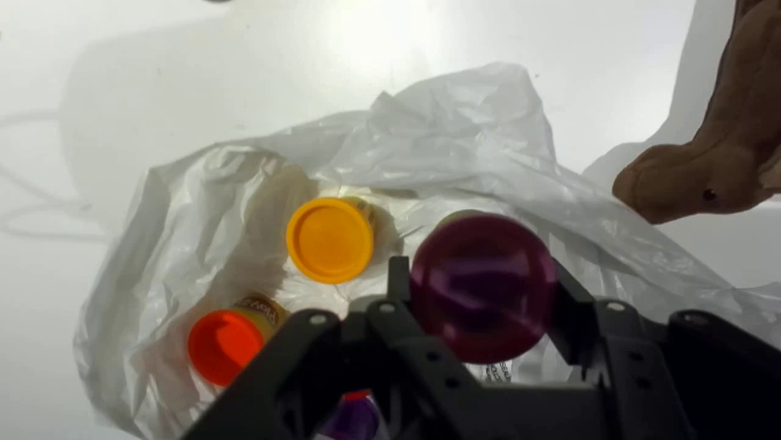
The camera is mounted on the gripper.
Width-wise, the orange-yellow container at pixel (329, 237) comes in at 0.05m.
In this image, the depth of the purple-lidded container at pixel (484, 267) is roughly 0.15m.
